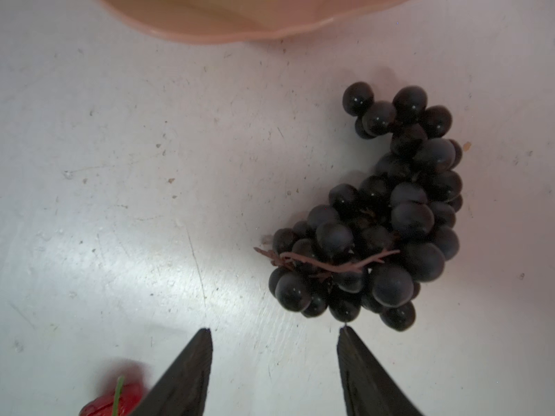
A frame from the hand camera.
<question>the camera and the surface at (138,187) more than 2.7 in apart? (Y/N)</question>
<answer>Y</answer>
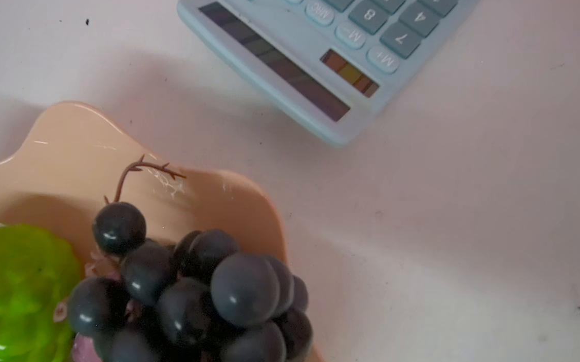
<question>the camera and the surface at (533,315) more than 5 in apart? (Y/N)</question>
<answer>Y</answer>
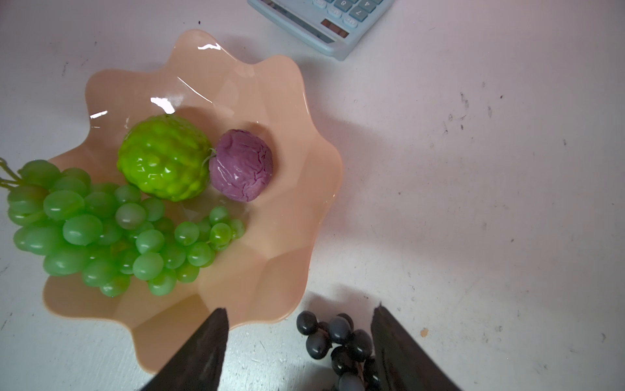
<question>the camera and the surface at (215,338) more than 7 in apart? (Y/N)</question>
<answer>N</answer>
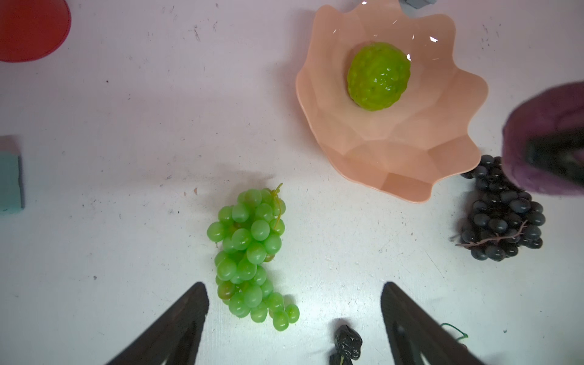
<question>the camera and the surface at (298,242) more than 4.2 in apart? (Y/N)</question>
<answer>Y</answer>
